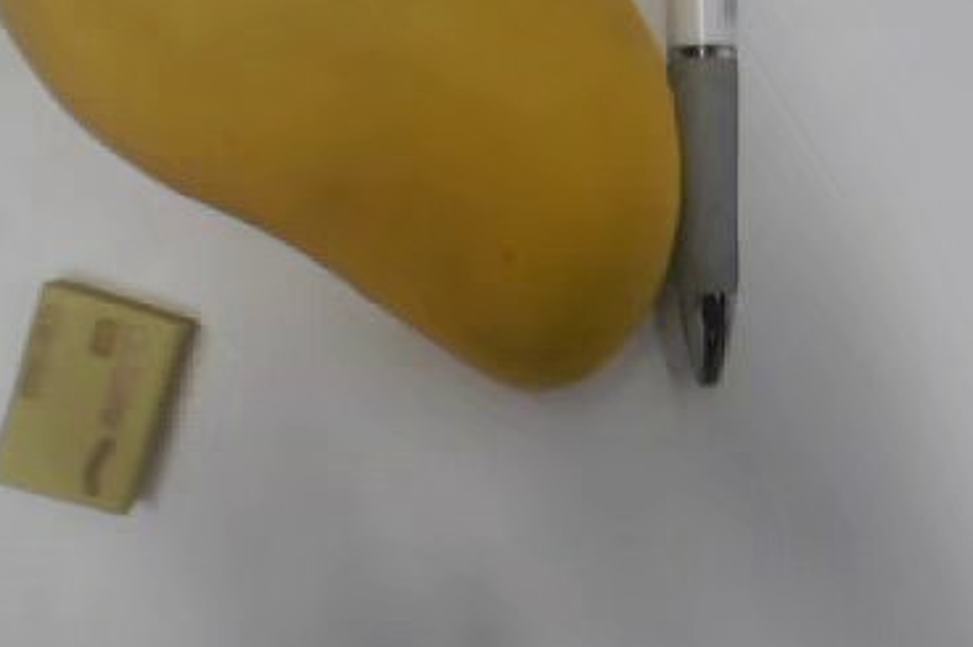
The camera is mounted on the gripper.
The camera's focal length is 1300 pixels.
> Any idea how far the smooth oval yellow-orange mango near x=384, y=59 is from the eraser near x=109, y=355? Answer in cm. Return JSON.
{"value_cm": 6.9}
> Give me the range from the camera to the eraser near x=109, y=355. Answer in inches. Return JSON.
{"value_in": 7.7}
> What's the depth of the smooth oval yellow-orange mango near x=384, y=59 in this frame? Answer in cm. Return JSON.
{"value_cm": 15.6}
